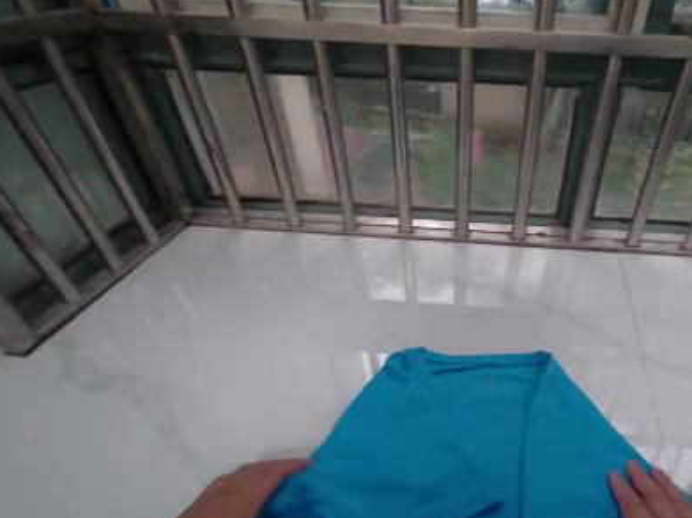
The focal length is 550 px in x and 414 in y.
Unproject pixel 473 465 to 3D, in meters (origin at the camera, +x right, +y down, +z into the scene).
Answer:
(0.132, 0.282, 0.542)

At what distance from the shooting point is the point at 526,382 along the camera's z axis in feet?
2.086

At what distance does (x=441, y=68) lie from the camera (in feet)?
2.565

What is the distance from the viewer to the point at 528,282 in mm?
1087

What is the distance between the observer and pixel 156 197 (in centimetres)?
107.1

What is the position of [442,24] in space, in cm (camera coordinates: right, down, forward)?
(13.2, -40.7, 72.2)

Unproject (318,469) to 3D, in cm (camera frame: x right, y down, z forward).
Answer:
(-2.2, 28.1, 57.1)

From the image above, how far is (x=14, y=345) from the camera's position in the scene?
0.820 meters

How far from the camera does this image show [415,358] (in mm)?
698

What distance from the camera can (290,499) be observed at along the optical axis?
0.544 metres

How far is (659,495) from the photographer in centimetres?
45.2

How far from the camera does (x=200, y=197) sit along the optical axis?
1147mm
